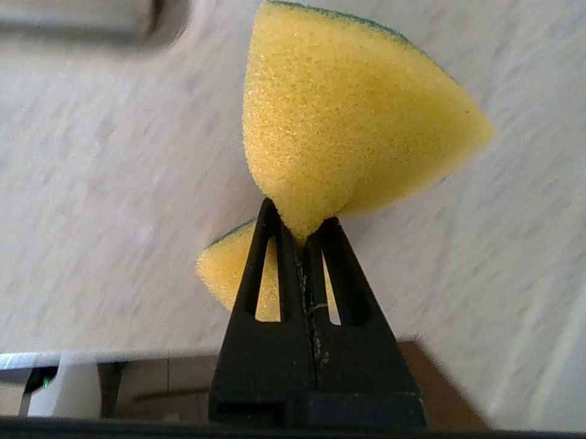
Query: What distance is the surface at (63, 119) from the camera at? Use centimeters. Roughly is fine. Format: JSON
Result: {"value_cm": 10}
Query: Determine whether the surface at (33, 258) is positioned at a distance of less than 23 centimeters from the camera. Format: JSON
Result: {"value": true}
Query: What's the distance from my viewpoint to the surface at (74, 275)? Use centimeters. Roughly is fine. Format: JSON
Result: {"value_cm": 11}
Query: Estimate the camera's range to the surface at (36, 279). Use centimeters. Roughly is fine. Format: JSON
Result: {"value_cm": 11}
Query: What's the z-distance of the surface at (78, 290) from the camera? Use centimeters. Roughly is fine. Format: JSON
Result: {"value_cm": 12}
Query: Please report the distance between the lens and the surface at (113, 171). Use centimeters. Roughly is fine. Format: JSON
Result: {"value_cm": 11}
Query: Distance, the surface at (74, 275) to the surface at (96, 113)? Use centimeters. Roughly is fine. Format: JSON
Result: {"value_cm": 5}
